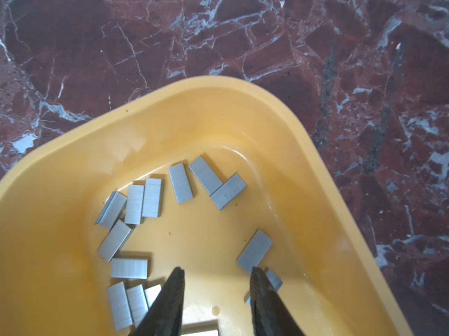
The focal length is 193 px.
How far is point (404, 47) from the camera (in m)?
0.160
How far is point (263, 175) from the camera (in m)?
0.142
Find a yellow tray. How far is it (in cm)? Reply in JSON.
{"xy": [37, 187], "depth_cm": 10.1}
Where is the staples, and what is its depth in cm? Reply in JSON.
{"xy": [129, 268], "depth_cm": 13.8}
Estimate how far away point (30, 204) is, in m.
0.103
